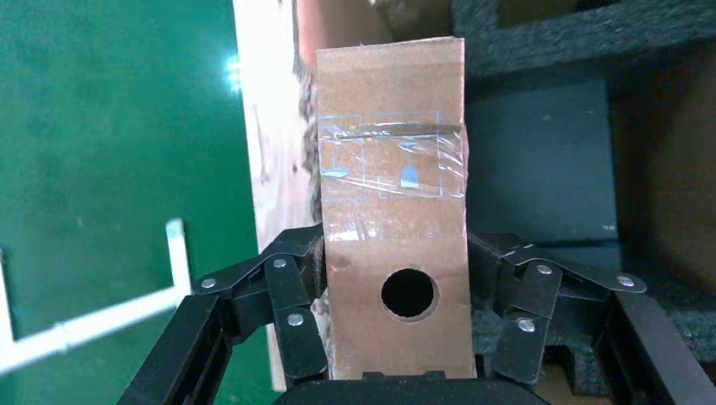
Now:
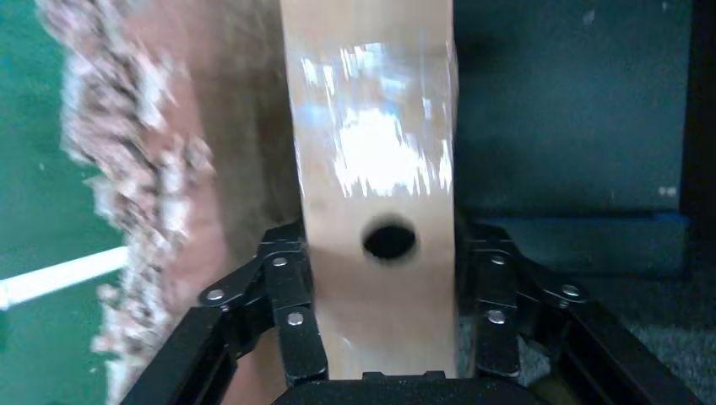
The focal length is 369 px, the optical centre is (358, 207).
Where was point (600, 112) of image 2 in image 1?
[560, 176]
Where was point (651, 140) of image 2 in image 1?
[593, 192]
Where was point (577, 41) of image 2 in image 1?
[541, 132]
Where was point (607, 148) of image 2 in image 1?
[567, 198]
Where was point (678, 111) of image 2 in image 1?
[607, 175]
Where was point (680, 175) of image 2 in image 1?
[615, 217]
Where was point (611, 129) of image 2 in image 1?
[568, 186]
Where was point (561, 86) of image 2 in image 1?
[533, 160]
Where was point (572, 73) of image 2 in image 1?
[540, 152]
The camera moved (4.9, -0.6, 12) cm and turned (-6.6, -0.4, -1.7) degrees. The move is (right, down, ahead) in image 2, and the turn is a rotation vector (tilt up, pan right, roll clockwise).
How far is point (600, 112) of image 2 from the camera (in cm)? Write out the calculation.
Match in image 1: (560, 176)
Lens distortion: small
With the camera's turn undone = (560, 176) rotated by (6.6, 0.4, 1.7) degrees = (568, 139)
Shift in x = 568 - 600 = -32 px
Pixels from centre = 568 - 358 = 210 px
Depth = (focal length × move right - pixels from centre × move ahead) / shift = (369 × 4.9 - 210 × 12) / (-32) = (1808.1 - 2520) / (-32) = -711.9 / (-32) = 22.2 cm
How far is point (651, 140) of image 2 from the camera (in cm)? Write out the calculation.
Match in image 1: (593, 192)
Lens distortion: small
With the camera's turn undone = (593, 192) rotated by (6.6, 0.4, 1.7) degrees = (600, 156)
Shift in x = 600 - 651 = -51 px
Pixels from centre = 600 - 358 = 242 px
Depth = (focal length × move right - pixels from centre × move ahead) / shift = (369 × 4.9 - 242 × 12) / (-51) = (1808.1 - 2904) / (-51) = -1095.9 / (-51) = 21.5 cm
